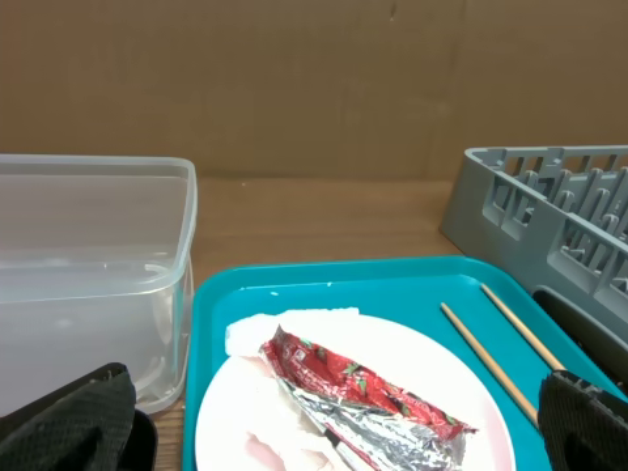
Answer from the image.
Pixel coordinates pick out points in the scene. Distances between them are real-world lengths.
**Please estimate how far point (578, 229) lies from point (81, 259).**
44.0 centimeters

**In this image, is point (280, 340) over 57 centimeters away from the camera? Write 1 for yes and 0 for no.**
0

**Compute the depth of point (578, 229) in camera coordinates.**
34.9 centimeters

**distance camera point (623, 63)**
61.9 centimeters

**Taking depth into account, what's the distance between point (268, 28) and point (623, 63)?**
53.8 centimeters

